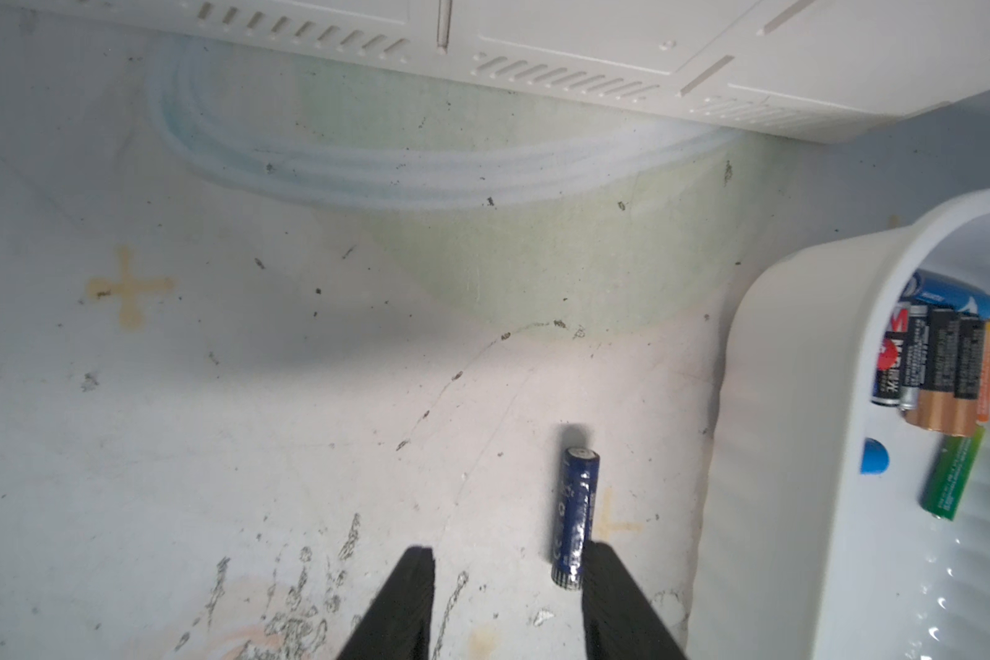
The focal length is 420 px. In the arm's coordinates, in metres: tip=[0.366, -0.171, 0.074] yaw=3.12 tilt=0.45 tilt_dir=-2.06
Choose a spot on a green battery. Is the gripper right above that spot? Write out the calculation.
Green battery: pixel (959, 450)
Where the gripper would land: (474, 443)
Error right in the picture ≈ 0.216 m
Error up in the picture ≈ -0.014 m
Picture right, in the arm's axes = (cos(yaw), sin(yaw)) = (cos(3.12), sin(3.12)) = (-1.000, 0.022)
Picture up, in the arm's axes = (-sin(yaw), cos(yaw)) = (-0.022, -1.000)
Move = error right × picture right + error up × picture up = 0.216 × (-1.000, 0.022) + (-0.014) × (-0.022, -1.000) = (-0.216, 0.019) m
Goal = tip + move = (0.366, -0.171) + (-0.216, 0.019) = (0.150, -0.152) m
Length of the move = √((-0.216)² + 0.019²) = 0.217 m
Lined up (within 0.02 m)? 0.217 ≥ 0.02, so no
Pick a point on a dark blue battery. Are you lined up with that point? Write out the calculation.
Dark blue battery: pixel (579, 460)
Where the gripper would land: (474, 443)
Error right in the picture ≈ 0.037 m
Error up in the picture ≈ -0.004 m
Picture right, in the arm's axes = (cos(yaw), sin(yaw)) = (cos(3.12), sin(3.12)) = (-1.000, 0.022)
Picture up, in the arm's axes = (-sin(yaw), cos(yaw)) = (-0.022, -1.000)
Move = error right × picture right + error up × picture up = 0.037 × (-1.000, 0.022) + (-0.004) × (-0.022, -1.000) = (-0.037, 0.005) m
Goal = tip + move = (0.366, -0.171) + (-0.037, 0.005) = (0.329, -0.166) m
Length of the move = √((-0.037)² + 0.005²) = 0.037 m
Lined up (within 0.02 m)? 0.037 ≥ 0.02, so no
